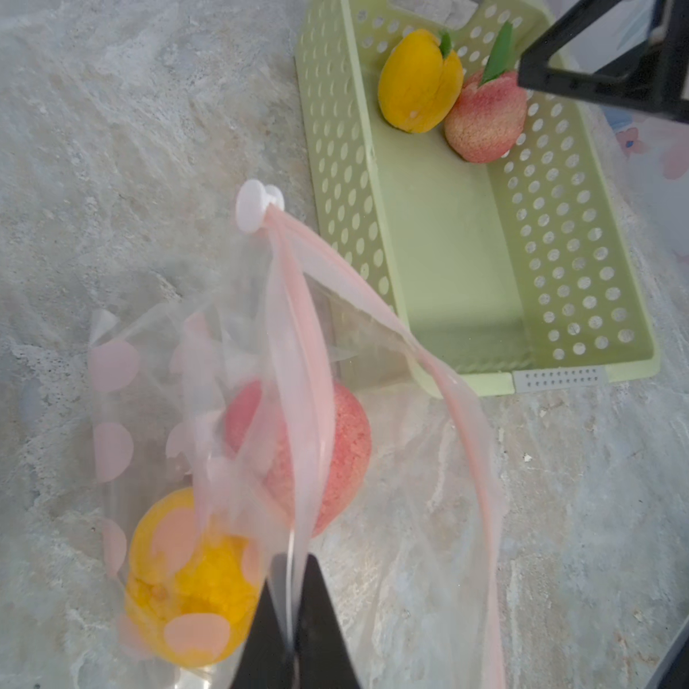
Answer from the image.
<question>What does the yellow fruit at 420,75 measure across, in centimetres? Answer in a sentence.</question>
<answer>From the image, the width of the yellow fruit at 420,75 is estimated at 6.3 centimetres.</answer>
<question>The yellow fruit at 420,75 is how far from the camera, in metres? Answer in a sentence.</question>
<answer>In camera coordinates, the yellow fruit at 420,75 has a depth of 0.297 metres.</answer>
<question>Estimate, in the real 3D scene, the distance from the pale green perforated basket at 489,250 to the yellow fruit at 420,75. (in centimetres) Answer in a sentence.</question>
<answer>The Euclidean distance from the pale green perforated basket at 489,250 to the yellow fruit at 420,75 measures 14.7 centimetres.</answer>
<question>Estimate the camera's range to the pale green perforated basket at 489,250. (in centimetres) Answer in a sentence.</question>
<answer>The range from the camera to the pale green perforated basket at 489,250 is 34.8 centimetres.</answer>
